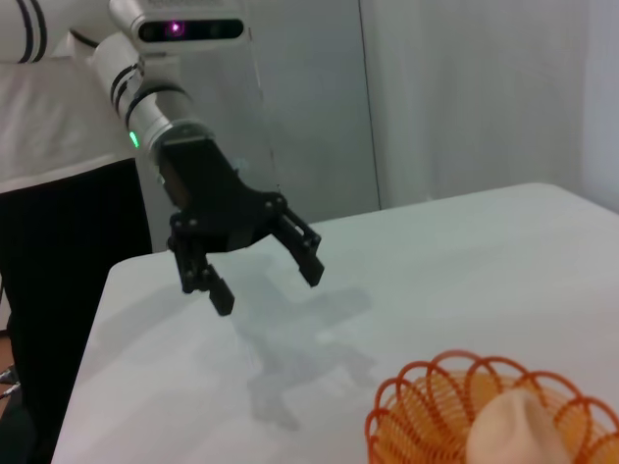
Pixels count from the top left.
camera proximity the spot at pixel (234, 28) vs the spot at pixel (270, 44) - The spot at pixel (234, 28).
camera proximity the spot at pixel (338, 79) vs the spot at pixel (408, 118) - The spot at pixel (408, 118).
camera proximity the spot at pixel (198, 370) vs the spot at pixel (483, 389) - The spot at pixel (483, 389).
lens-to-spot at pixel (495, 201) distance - 31 inches.
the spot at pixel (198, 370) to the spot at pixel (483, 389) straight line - 10 inches.
